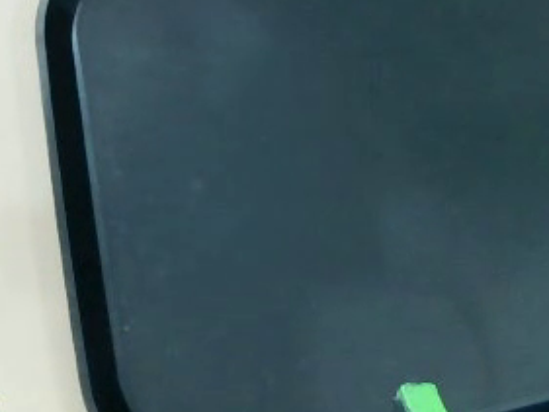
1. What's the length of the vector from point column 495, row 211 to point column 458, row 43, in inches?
3.1 inches
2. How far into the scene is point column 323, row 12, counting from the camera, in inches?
12.4 inches
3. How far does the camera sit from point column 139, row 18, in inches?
12.2 inches
